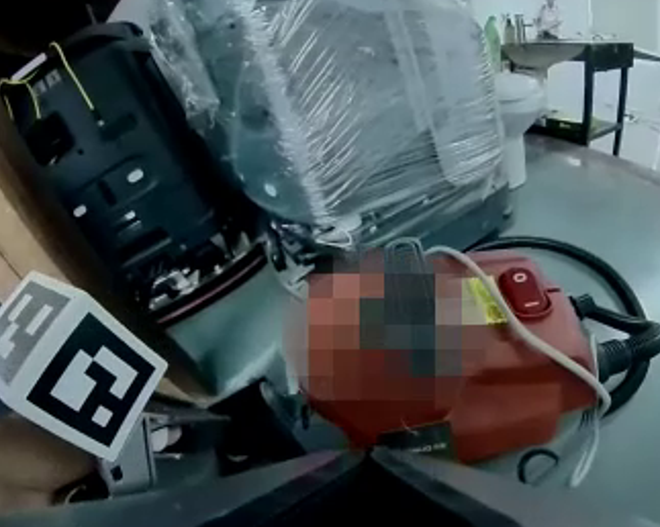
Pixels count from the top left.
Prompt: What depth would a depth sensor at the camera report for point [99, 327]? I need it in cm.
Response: 12.4cm

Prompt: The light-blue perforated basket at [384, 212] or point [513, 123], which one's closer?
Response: not in view

